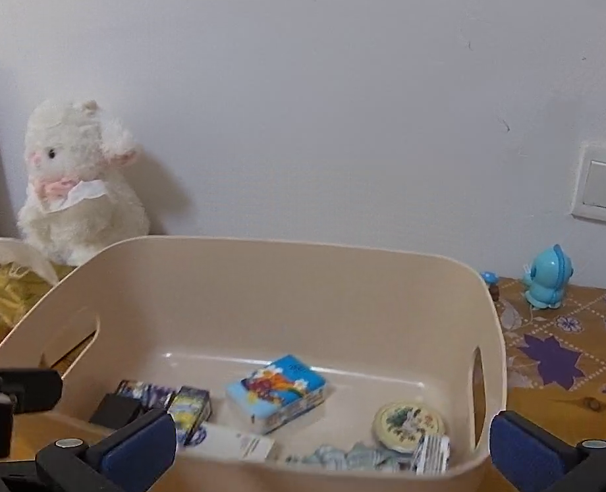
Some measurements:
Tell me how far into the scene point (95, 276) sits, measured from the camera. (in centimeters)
36.7 centimeters.
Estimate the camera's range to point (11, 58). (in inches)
22.4 inches.
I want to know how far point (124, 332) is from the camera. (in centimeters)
40.0 centimeters.
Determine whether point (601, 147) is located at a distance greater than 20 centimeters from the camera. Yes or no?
Yes.
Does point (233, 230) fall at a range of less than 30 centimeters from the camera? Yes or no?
No.
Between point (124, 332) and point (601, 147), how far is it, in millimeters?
513 millimeters.
